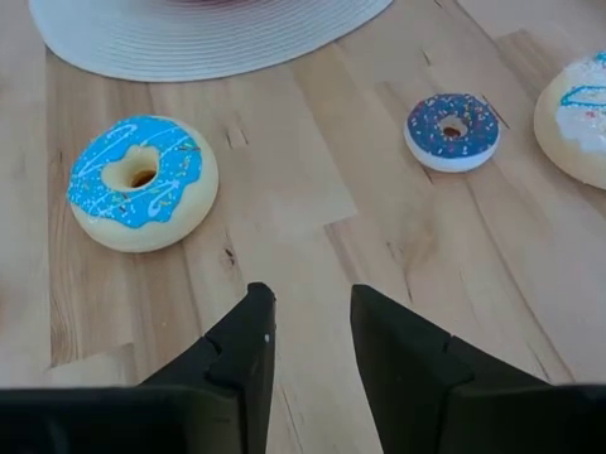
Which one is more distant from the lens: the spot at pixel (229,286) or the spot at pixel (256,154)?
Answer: the spot at pixel (256,154)
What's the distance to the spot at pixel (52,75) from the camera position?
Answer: 30.3 centimeters
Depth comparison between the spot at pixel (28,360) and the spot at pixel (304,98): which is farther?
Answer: the spot at pixel (304,98)
